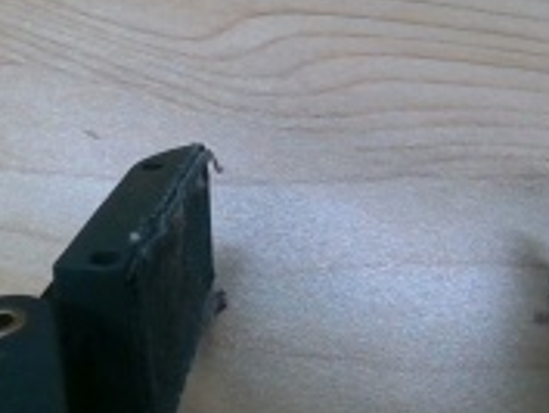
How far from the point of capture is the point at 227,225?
0.114m

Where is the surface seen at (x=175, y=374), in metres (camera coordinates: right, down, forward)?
(-0.011, 0.019, 0.078)

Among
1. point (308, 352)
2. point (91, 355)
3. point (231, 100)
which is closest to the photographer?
point (91, 355)

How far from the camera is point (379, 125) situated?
0.396 feet

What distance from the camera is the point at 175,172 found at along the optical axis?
85mm

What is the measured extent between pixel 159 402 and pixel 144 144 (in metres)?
0.059

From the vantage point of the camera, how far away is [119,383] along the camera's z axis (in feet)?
0.230

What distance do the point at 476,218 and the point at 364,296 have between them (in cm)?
2.3

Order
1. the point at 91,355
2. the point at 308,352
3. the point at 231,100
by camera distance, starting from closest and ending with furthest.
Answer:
the point at 91,355
the point at 308,352
the point at 231,100

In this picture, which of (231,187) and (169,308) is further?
(231,187)

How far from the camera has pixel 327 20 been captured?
0.434 feet

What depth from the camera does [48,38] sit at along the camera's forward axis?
13.4cm

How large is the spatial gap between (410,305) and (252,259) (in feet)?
0.087

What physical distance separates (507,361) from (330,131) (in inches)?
1.93

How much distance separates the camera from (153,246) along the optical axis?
0.071m

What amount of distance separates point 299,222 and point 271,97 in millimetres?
26

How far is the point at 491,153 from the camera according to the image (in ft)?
0.383

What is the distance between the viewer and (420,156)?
0.385 feet

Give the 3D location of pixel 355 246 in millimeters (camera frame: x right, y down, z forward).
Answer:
(13, 7, 111)

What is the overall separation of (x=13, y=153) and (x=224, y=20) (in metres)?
0.047

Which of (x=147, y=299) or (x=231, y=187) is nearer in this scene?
(x=147, y=299)

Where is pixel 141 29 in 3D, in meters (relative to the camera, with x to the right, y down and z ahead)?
(-0.026, -0.035, 0.134)

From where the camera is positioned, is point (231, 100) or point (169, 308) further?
point (231, 100)
